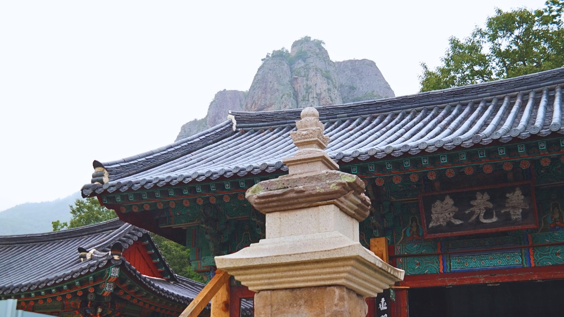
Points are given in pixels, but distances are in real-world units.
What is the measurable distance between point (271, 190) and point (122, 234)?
11.1 metres

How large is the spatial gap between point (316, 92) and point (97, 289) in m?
57.0

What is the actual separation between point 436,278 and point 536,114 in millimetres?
2567

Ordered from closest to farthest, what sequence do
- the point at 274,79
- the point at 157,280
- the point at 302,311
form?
the point at 302,311 → the point at 157,280 → the point at 274,79

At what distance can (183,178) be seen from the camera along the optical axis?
6.74m

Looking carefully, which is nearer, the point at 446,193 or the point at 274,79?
the point at 446,193

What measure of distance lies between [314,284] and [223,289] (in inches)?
168

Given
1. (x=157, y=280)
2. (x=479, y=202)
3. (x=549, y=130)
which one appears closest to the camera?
(x=549, y=130)

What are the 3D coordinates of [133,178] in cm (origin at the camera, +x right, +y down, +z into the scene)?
(-196, 27, 738)

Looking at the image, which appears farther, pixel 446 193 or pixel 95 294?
pixel 95 294

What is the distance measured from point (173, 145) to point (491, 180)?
208 inches

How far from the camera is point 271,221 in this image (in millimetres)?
3852

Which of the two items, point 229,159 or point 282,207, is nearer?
point 282,207

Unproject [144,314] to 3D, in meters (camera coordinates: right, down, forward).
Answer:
(-3.03, 3.45, 12.29)

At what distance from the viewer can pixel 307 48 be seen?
73125 millimetres

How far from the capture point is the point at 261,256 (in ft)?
11.9

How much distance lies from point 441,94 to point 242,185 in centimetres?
445

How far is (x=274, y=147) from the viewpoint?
884 cm

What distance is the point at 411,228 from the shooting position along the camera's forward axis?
7094 mm

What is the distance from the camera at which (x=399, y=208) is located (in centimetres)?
708

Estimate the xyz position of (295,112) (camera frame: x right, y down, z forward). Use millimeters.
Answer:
(258, -868, 10406)

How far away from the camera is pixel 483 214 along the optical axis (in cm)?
654

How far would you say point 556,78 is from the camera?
847 cm
